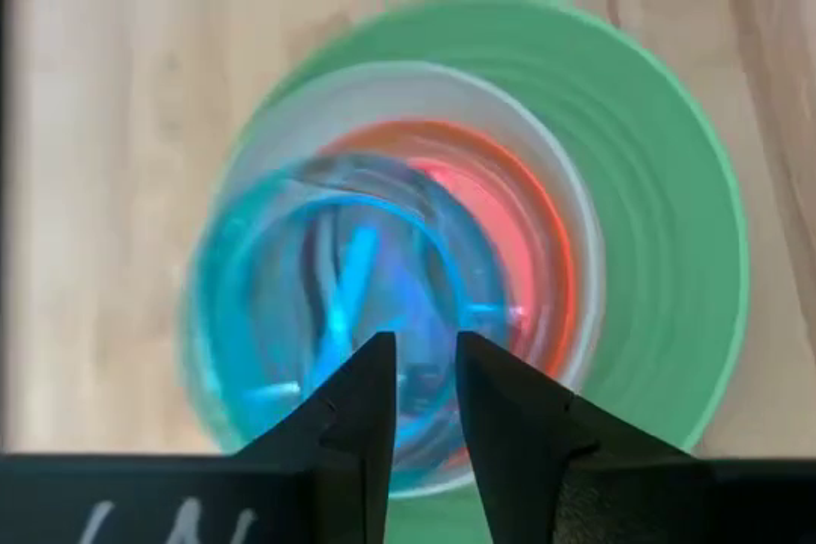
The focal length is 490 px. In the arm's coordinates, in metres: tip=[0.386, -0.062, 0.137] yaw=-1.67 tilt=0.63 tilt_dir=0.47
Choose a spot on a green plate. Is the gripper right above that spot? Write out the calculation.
Green plate: at (620, 112)
Spot straight below the gripper: (508, 361)
Error right in the image ≈ 0.056 m
Error up in the image ≈ 0.105 m
Image right, in the arm's axes = (cos(yaw), sin(yaw)) = (cos(-1.67), sin(-1.67)) = (-0.099, -0.995)
Image up, in the arm's axes = (-sin(yaw), cos(yaw)) = (0.995, -0.099)
Move = error right · image right + error up · image up = 0.056 · (-0.099, -0.995) + 0.105 · (0.995, -0.099) = (0.099, -0.066) m
Target = tip + move = (0.386, -0.062) + (0.099, -0.066) = (0.485, -0.128) m
Length of the move = √(0.099² + (-0.066)²) = 0.119 m
Lined up (within 0.02 m)? 0.119 ≥ 0.02, so no
